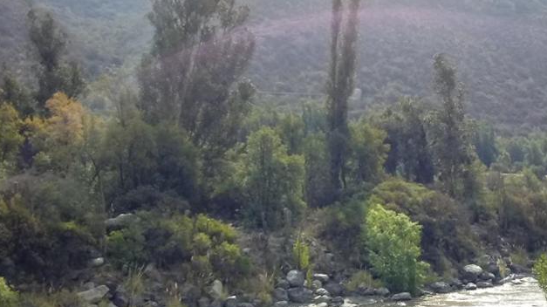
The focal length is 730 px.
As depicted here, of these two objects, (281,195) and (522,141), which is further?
(522,141)

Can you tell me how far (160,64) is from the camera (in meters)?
31.0

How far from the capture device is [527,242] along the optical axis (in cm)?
3574

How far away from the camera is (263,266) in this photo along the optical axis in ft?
82.1

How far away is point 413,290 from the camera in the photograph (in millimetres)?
25408

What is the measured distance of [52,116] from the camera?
29.8 metres

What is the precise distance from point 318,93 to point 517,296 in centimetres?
3963

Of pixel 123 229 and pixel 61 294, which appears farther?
pixel 123 229

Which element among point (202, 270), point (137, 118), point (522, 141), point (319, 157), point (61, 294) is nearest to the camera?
point (61, 294)

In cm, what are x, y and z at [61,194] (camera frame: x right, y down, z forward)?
(-600, 117, 2188)

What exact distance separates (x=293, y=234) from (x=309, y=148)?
761 centimetres

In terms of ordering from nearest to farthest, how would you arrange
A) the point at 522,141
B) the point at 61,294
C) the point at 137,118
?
the point at 61,294
the point at 137,118
the point at 522,141

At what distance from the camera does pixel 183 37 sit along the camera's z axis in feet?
102

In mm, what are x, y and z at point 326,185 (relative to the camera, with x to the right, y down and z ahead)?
(2530, 1501, 34157)

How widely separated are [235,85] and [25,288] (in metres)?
15.5

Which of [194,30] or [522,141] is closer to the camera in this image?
[194,30]

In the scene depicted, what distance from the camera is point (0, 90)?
101ft

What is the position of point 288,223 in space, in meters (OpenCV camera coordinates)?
(0.60, 2.67, 27.78)

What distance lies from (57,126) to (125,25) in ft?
175

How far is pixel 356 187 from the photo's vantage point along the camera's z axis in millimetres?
33807

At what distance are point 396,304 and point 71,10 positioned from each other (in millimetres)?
69342

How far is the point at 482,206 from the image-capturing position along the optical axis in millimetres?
36732

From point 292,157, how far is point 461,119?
14.1 m
